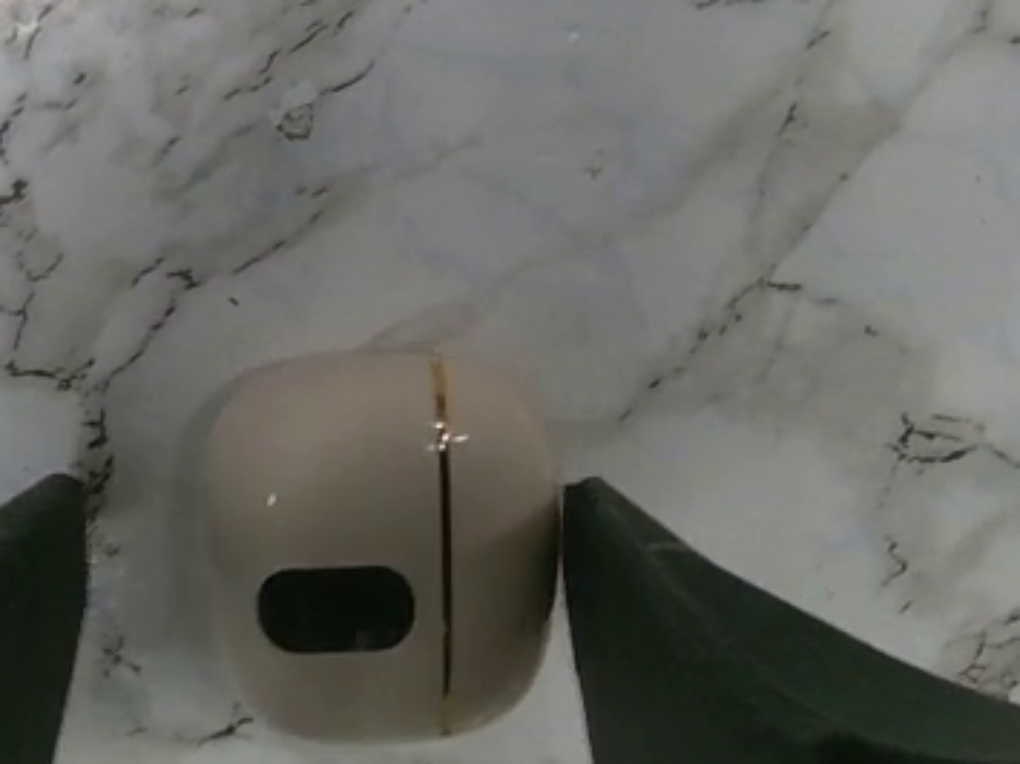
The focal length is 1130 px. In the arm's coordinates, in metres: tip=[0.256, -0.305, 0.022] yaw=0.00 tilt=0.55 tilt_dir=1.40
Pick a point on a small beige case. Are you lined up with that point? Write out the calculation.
Small beige case: pixel (380, 486)
Going straight down, the gripper lands at: (324, 500)
Error right in the image: about 0.006 m
Error up in the image: about 0.008 m
Image right, in the arm's axes = (cos(yaw), sin(yaw)) = (cos(0.00), sin(0.00)) = (1.000, 0.000)
Image up, in the arm's axes = (-sin(yaw), cos(yaw)) = (0.000, 1.000)
Move = error right * image right + error up * image up = 0.006 * (1.000, 0.000) + 0.008 * (0.000, 1.000) = (0.006, 0.008) m
New position = tip + move = (0.256, -0.305) + (0.006, 0.008) = (0.262, -0.297) m
Distance to move = sqrt(0.006^2 + 0.008^2) = 0.010 m
Lined up (within 0.02 m)? 0.010 < 0.02, so yes
